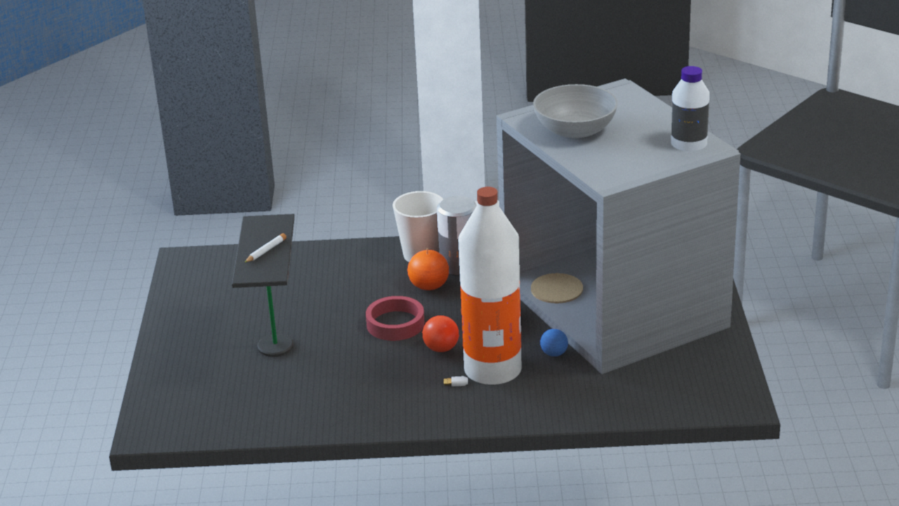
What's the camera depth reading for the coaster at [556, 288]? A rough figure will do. Approximately 2.7 meters.
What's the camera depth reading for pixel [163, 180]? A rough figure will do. Approximately 4.5 meters.
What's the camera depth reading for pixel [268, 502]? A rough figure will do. Approximately 3.4 meters.
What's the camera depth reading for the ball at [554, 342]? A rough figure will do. Approximately 2.5 meters.
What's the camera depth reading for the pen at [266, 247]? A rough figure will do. Approximately 2.5 meters.
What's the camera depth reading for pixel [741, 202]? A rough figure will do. Approximately 3.6 meters.
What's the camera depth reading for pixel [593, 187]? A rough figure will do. Approximately 2.4 meters.
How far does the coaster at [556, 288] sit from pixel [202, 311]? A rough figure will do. Approximately 0.6 meters.
